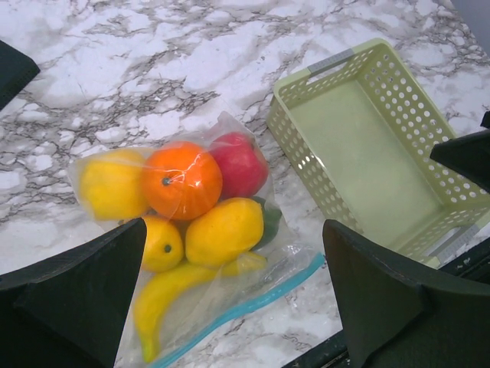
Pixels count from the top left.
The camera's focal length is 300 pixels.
Left or right: which direction should I push the banana to close its gap with the photo's centre line? right
When the banana is dragged toward the photo's centre, which side of it trails, left or right? left
